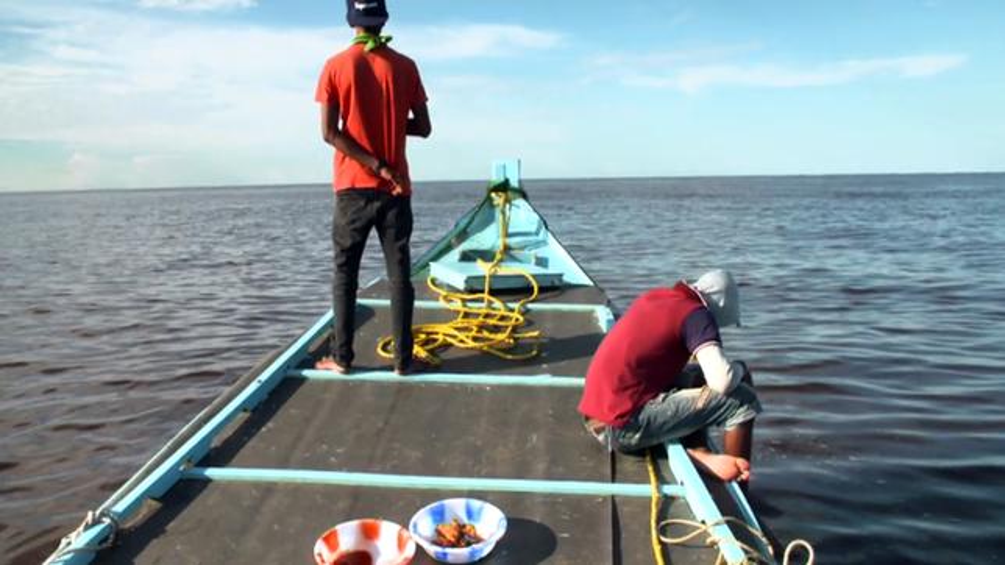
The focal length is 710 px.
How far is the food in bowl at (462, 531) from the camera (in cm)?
271.8
